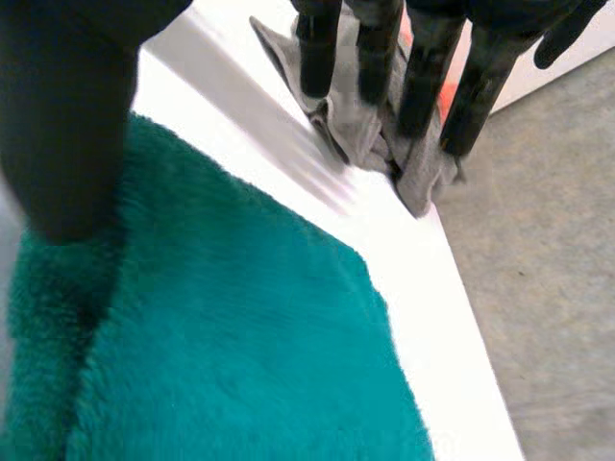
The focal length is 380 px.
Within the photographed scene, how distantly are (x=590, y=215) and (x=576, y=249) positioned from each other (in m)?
0.063

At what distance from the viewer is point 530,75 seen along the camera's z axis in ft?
2.445

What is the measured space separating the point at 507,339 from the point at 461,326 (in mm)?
116

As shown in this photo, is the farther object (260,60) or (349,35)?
(349,35)

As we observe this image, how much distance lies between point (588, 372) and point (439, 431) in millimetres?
352

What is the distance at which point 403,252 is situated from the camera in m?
0.485

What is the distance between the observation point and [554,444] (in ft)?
1.742

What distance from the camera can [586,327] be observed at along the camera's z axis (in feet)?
1.853

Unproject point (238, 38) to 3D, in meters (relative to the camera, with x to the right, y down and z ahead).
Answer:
(-0.063, -0.182, 0.363)

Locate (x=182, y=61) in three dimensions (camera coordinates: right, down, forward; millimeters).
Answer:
(-90, -122, 277)

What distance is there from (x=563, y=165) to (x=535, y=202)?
8.3cm

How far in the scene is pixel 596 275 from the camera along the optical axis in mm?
584

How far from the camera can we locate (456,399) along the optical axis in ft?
1.368

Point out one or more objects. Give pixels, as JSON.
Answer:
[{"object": "teal towel", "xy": [240, 335]}]

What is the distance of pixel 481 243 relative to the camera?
723 millimetres

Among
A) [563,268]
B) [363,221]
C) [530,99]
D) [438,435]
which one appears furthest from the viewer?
[530,99]

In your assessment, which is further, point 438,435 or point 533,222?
point 533,222

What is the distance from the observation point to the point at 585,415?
0.524m
